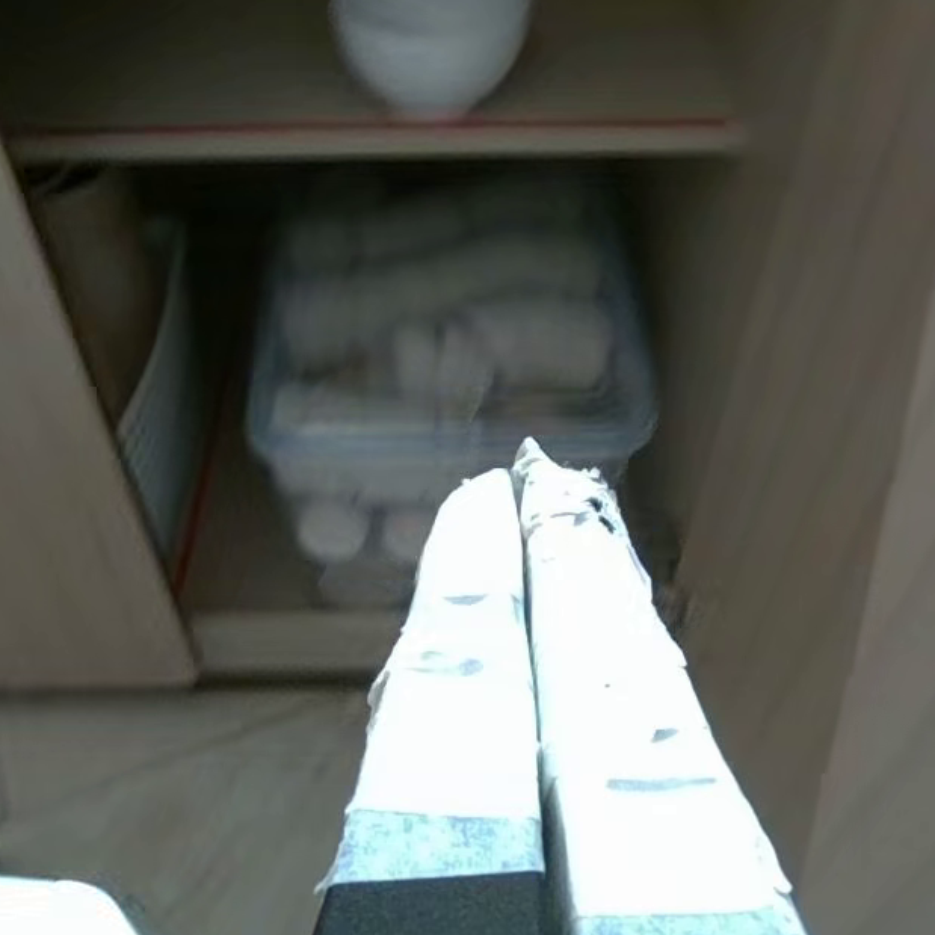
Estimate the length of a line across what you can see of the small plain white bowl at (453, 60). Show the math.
Real span ≈ 9.8 cm
Endpoints: (345, 60), (514, 60)
Span in the image = 514 - 345 = 169 px
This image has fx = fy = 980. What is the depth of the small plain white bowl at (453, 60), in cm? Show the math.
Depth = focal length · real span / span in the image = 980 · 9.8 / 169 = 56.8 cm
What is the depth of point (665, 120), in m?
0.595
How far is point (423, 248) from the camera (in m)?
0.873
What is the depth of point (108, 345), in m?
0.819
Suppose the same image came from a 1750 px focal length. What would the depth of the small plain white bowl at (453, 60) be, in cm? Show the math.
Depth = focal length · real span / span in the image = 1750 · 9.8 / 169 = 101.5 cm
